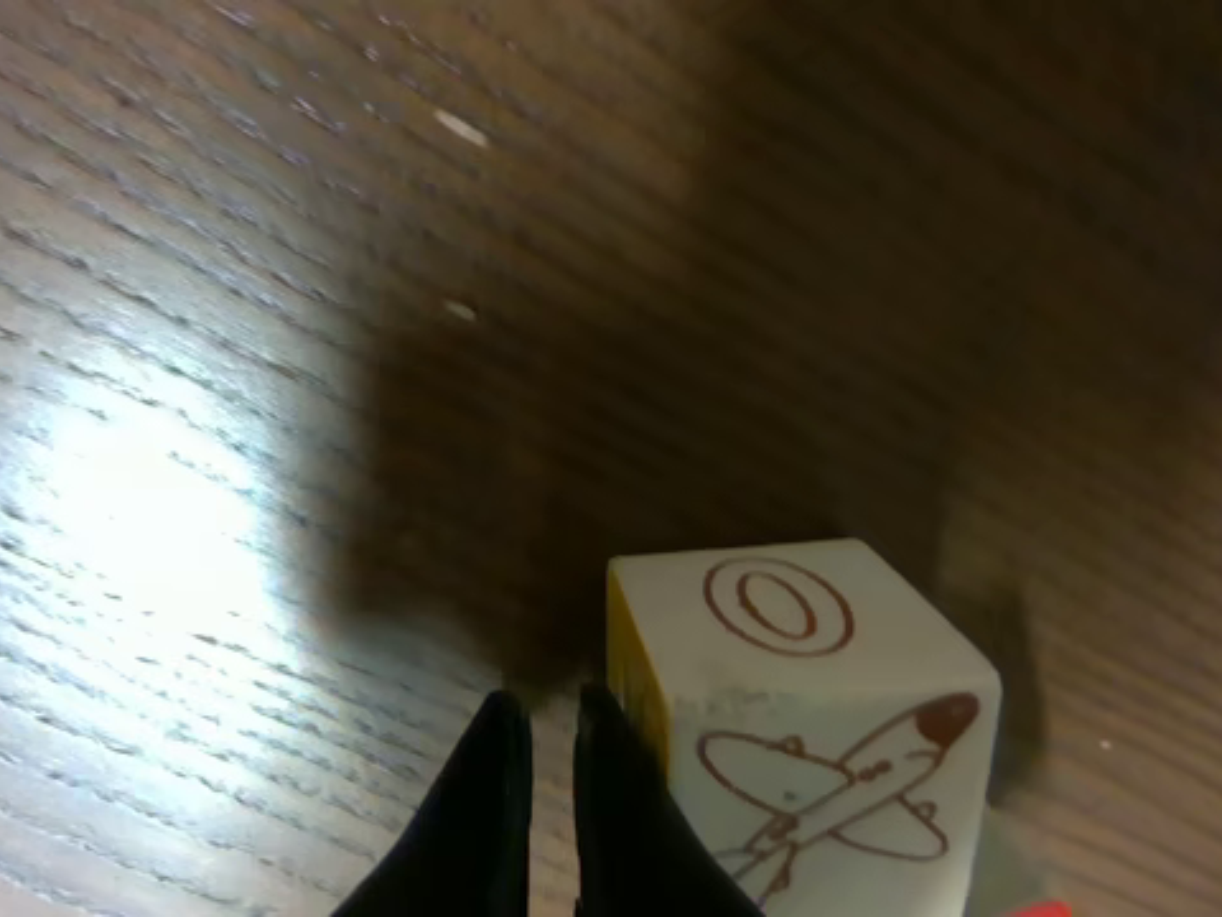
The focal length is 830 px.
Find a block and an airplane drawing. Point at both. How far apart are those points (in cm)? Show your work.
Block: at (810, 696), depth ≈ 7.4 cm
Airplane drawing: at (838, 801), depth ≈ 7.8 cm
Offset in the image plane ≈ 1.2 cm
Depth offset = 7.8 − 7.4 = 0.4 cm
Total distance = √(offset in the image plane² + depth offset²) = √(1.2² + 0.4²) = 1.3 cm
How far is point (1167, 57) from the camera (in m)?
0.086
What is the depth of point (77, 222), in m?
0.081
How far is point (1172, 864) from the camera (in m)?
0.124
